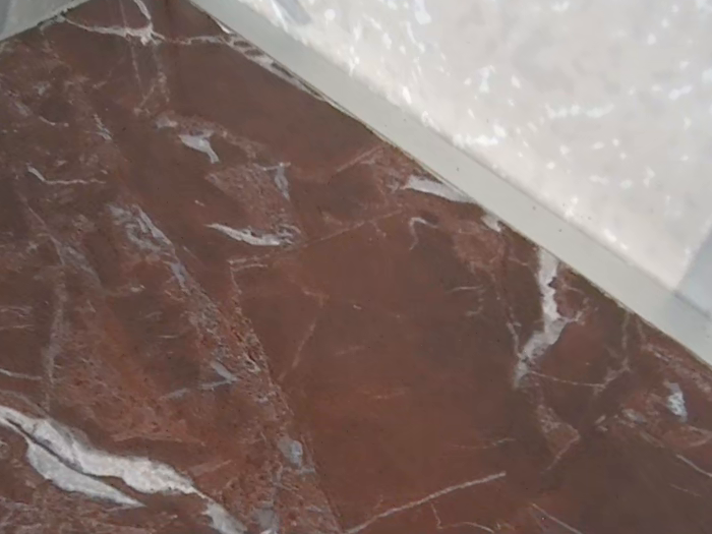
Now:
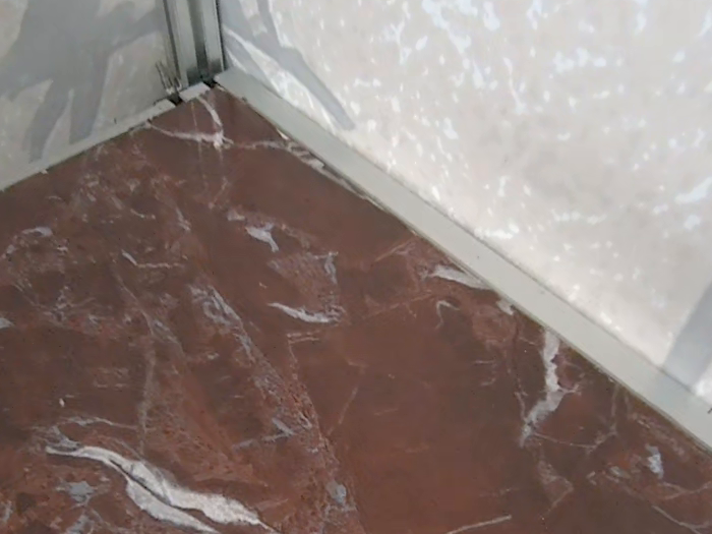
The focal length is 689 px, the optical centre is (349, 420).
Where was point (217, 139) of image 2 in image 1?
[145, 34]
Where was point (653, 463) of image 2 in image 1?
[674, 403]
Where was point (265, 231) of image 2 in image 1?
[203, 139]
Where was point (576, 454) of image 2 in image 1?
[582, 395]
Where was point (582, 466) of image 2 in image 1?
[589, 409]
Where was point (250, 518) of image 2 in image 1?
[183, 485]
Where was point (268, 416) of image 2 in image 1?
[205, 360]
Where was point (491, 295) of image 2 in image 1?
[475, 209]
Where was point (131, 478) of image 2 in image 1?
[33, 441]
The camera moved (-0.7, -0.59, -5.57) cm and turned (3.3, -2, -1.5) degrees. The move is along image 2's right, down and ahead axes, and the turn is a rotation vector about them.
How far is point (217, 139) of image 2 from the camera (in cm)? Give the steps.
Match in image 1: (145, 34)
Lens distortion: small, but non-square pixels can throw off triangulation
Estimated depth ≈ 42.3 cm
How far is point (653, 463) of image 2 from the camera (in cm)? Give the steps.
Match in image 1: (674, 403)
Lens distortion: small
Without the rotation = (674, 403) rotated by (-3.3, 2, 1.5) degrees = (704, 452)
Shift in x = 704 - 653 = 51 px
Pixels from centre = 704 - 349 = 355 px
Depth = (focal length * move right - pixels from centre * move ahead) / shift = (689 * (-0.7) - 355 * (-5.57)) / 51 = (-482.3 - (-1977.35)) / 51 = 1495.05 / 51 = 29.3 cm
